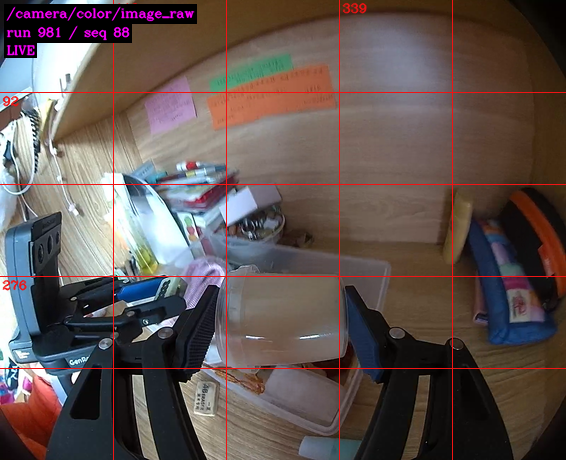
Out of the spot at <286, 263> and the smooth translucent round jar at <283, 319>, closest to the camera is the smooth translucent round jar at <283, 319>.
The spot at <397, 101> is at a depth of 21.0 cm.
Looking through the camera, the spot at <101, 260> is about 37.1 cm away.
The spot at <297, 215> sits 37.3 cm from the camera.
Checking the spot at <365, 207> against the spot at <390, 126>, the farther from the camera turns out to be the spot at <365, 207>.
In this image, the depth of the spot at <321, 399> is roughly 11.8 cm.
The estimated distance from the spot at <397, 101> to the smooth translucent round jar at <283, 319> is 27.8 cm.
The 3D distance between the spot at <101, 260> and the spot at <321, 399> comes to 50.5 cm.
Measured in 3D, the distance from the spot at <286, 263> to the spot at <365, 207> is 15.3 cm.
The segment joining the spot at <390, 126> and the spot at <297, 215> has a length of 21.0 cm.
